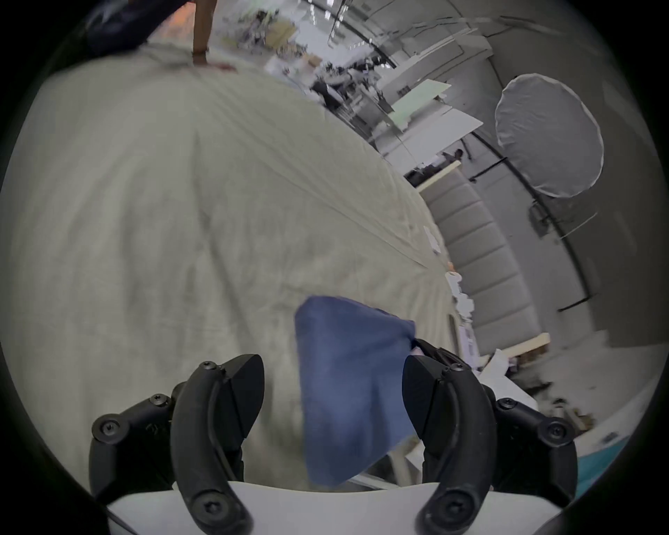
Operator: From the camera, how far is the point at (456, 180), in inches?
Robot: 40.6 in
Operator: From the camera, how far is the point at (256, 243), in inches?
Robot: 7.4 in
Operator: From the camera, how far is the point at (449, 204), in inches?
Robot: 41.2 in
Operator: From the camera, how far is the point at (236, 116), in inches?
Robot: 10.0 in
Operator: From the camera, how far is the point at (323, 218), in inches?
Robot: 11.5 in
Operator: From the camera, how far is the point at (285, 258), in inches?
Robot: 8.2 in
